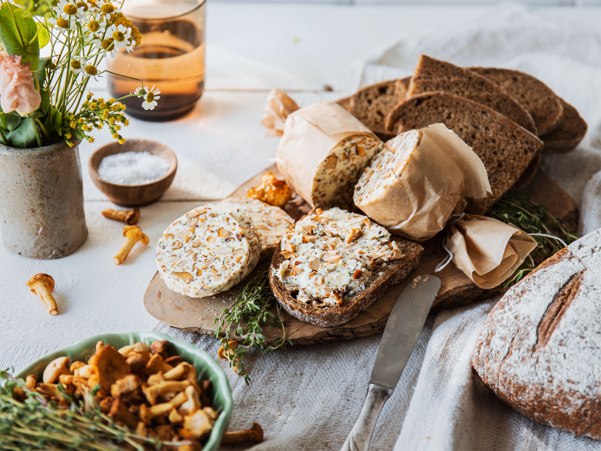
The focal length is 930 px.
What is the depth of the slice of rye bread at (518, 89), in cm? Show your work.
Edges: (471, 66), (542, 135)
Real size ≈ 8.8 cm
Size in pixels = sqrt((542 - 471)^2 + (135 - 66)^2) = 99 px
Distance = focal length * real size / size in pixels = 930 * 8.8 / 99 = 82.7 cm
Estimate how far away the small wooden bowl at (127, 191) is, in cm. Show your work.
Edges: (88, 171), (176, 171)
Real size ≈ 7.1 cm
Size in pixels = 176 - 88 = 88 px
Distance = focal length * real size / size in pixels = 930 * 7.1 / 88 = 75.0 cm
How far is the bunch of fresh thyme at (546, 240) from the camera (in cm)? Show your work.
Edges: (504, 289), (577, 235)
Real size ≈ 7.1 cm
Size in pixels = sqrt((577 - 504)^2 + (289 - 235)^2) = 91 px
Distance = focal length * real size / size in pixels = 930 * 7.1 / 91 = 72.6 cm
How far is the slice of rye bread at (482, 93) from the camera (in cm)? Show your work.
Edges: (409, 83), (534, 122)
Real size ≈ 11.2 cm
Size in pixels = sqrt((534 - 409)^2 + (122 - 83)^2) = 131 px
Distance = focal length * real size / size in pixels = 930 * 11.2 / 131 = 79.5 cm
